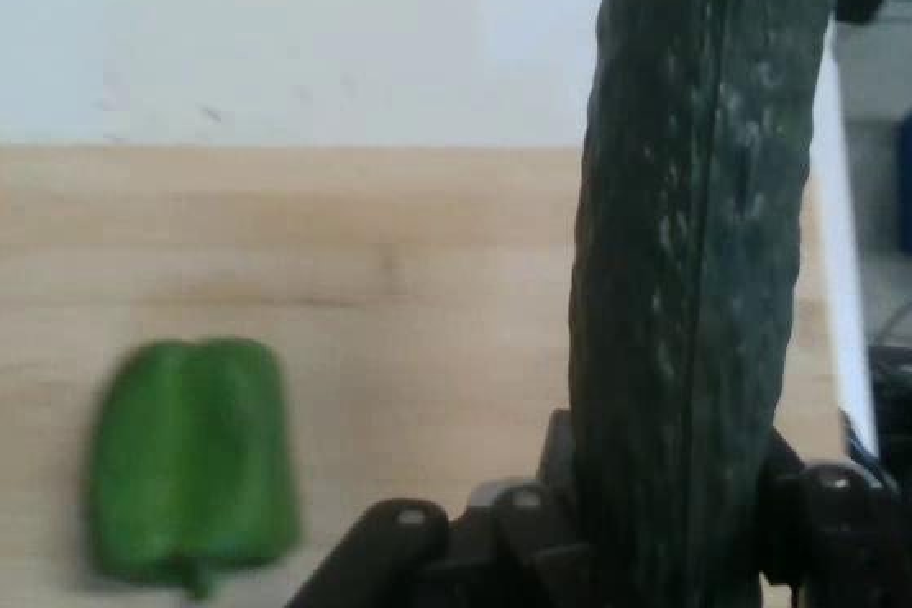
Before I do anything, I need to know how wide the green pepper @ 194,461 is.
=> 6.5 cm
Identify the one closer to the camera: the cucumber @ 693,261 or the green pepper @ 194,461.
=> The cucumber
